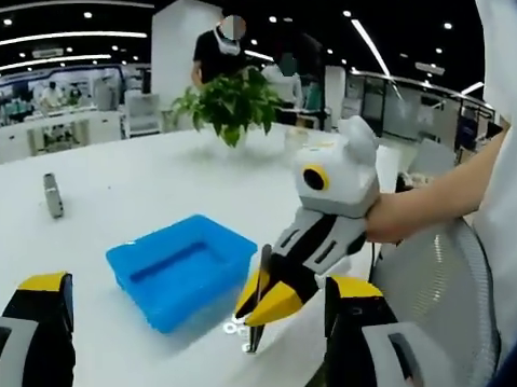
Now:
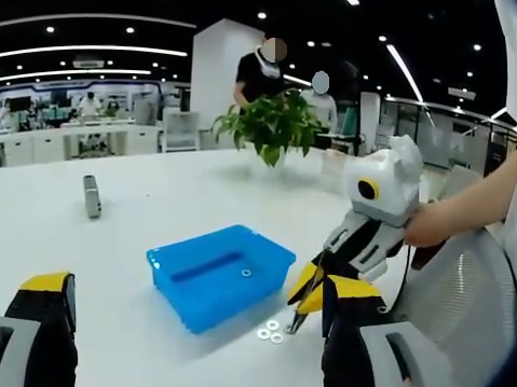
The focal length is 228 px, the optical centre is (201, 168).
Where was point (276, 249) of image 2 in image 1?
[237, 239]
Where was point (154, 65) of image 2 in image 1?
[114, 48]
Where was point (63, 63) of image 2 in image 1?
[22, 54]
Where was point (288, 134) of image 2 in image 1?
[248, 113]
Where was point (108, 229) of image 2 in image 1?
[72, 227]
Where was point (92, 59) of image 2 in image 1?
[51, 48]
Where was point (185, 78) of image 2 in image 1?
[145, 59]
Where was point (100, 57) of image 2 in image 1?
[59, 45]
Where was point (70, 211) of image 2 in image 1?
[36, 212]
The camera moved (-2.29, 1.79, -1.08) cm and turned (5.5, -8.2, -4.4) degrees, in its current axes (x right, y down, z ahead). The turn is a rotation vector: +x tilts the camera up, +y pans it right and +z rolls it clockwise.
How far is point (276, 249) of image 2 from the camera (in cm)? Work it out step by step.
Same point in image 1: (237, 239)
Lens distortion: too large to triangulate
Depth by eye ≈ 29.6 cm
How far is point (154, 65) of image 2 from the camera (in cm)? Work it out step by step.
Same point in image 1: (114, 48)
Lens distortion: too large to triangulate
Depth by eye ≈ 490.8 cm
